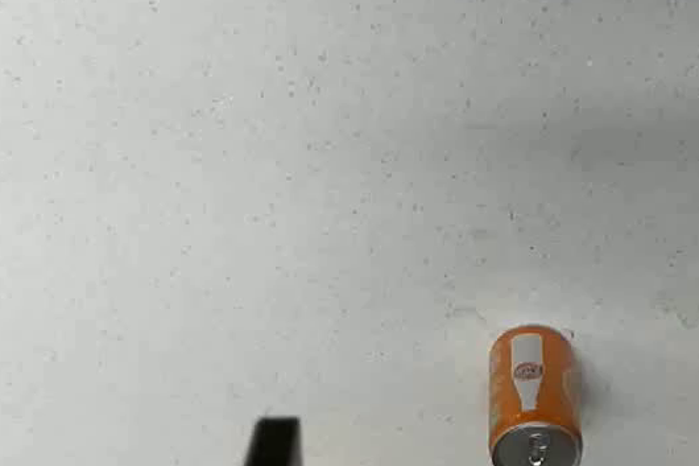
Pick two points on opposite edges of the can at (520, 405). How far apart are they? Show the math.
Real size ≈ 5.1 cm
Opposite edges: (489, 405), (575, 405)
Size in the image = 575 - 489 = 86 px
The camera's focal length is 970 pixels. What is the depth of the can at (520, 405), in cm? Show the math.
Depth = focal length * real size / size in the image = 970 * 5.1 / 86 = 57.5 cm
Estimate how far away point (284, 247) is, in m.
0.623
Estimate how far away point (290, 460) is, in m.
0.143
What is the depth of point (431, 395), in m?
0.676
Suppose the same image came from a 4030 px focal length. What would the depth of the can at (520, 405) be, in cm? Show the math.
Depth = focal length * real size / size in the image = 4030 * 5.1 / 86 = 239.0 cm
